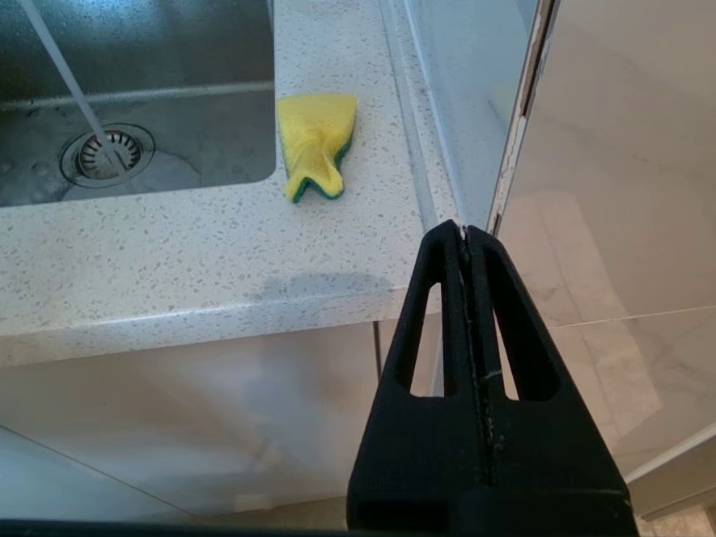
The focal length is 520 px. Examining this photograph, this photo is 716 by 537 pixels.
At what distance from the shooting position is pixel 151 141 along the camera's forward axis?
2.343 ft

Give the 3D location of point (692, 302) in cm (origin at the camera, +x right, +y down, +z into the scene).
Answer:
(21.6, 2.3, 31.6)

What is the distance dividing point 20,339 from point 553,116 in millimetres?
325

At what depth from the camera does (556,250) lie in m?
0.262

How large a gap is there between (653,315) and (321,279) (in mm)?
221

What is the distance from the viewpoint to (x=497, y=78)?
0.678 ft

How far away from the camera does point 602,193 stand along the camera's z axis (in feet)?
0.743

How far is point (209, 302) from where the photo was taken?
1.080 ft

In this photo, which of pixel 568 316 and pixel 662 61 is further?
pixel 568 316

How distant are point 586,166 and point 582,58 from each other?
5.5 centimetres

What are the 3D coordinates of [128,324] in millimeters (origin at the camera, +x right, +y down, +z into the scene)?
(-139, 34, 329)

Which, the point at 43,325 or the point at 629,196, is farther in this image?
the point at 43,325

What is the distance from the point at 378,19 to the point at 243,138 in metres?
0.283

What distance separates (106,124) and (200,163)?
15.7cm

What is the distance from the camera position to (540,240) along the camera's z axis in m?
0.256

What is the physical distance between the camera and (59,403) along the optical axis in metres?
0.421

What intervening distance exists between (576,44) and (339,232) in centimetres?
21.3

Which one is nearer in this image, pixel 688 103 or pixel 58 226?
pixel 688 103

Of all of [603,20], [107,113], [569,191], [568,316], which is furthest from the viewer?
[107,113]

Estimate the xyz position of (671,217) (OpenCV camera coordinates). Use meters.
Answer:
(0.154, -0.025, 0.242)

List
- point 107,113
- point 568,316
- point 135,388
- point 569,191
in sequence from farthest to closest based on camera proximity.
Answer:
1. point 107,113
2. point 135,388
3. point 568,316
4. point 569,191

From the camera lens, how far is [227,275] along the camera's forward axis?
33.9cm

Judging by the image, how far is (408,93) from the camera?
394 millimetres
